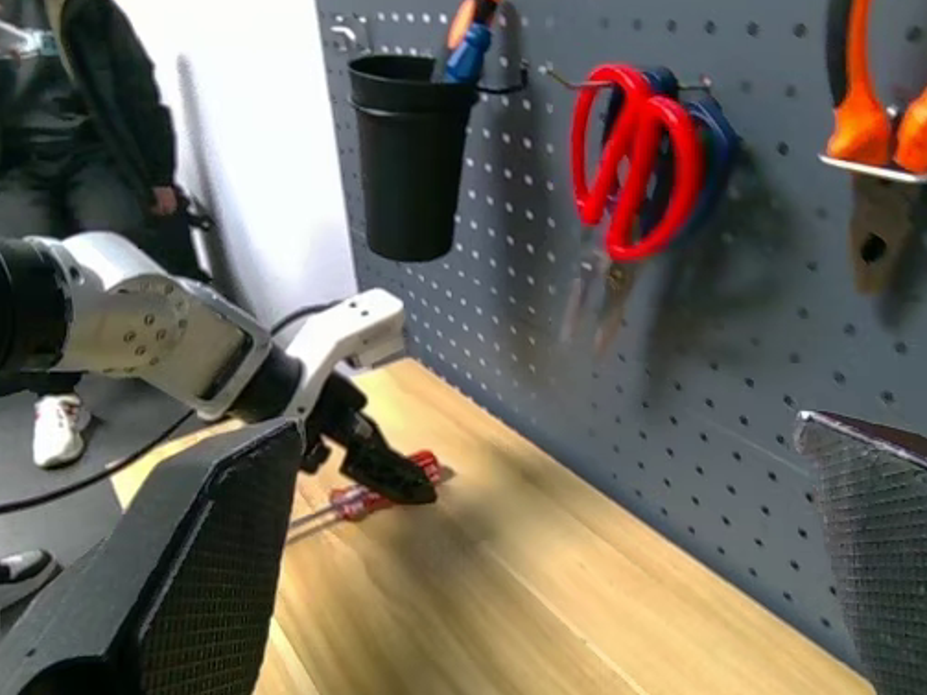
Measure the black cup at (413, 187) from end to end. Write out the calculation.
Actual size ≈ 13.3 cm
Opposite edges: (413, 58), (413, 260)
Apparent size = 260 - 58 = 202 px
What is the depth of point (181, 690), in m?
0.066
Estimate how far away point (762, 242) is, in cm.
35.5
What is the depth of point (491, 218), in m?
0.553
